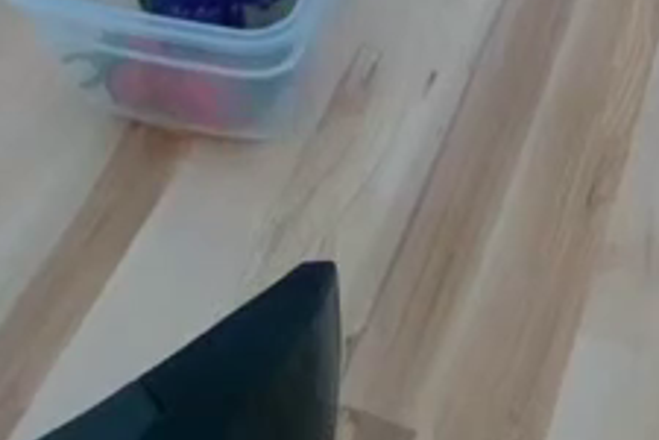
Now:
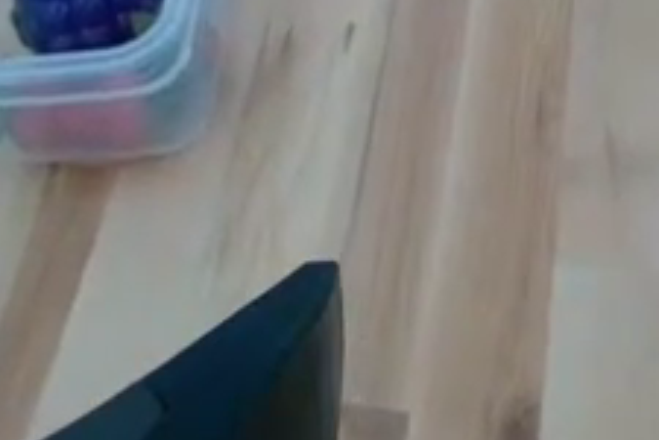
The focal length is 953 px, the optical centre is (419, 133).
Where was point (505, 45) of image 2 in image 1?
[572, 124]
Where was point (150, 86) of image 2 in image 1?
[256, 73]
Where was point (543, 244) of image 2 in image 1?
[570, 312]
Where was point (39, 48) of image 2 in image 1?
[158, 12]
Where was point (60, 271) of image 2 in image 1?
[120, 221]
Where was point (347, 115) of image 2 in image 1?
[415, 149]
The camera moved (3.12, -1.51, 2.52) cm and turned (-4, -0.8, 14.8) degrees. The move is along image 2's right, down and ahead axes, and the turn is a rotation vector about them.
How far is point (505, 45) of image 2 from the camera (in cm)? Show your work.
Match in image 1: (572, 124)
Lens distortion: small
Without the rotation = (572, 124) rotated by (4, 0.8, -14.8) degrees = (570, 17)
Parallax in x = 570 - 505 = 65 px
Pixels from centre = 570 - 419 = 151 px
Depth = (focal length · move right - pixels from centre · move ahead) / parallax = (953 · 3.12 - 151 · 2.52) / 65 = (2973.36 - 380.52) / 65 = 2592.84 / 65 = 39.9 cm
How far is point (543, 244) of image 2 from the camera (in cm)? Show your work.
Match in image 1: (570, 312)
Lens distortion: small
Without the rotation = (570, 312) rotated by (4, 0.8, -14.8) degrees = (614, 199)
Parallax in x = 614 - 543 = 71 px
Pixels from centre = 614 - 419 = 195 px
Depth = (focal length · move right - pixels from centre · move ahead) / parallax = (953 · 3.12 - 195 · 2.52) / 71 = (2973.36 - 491.4) / 71 = 2481.96 / 71 = 35.0 cm
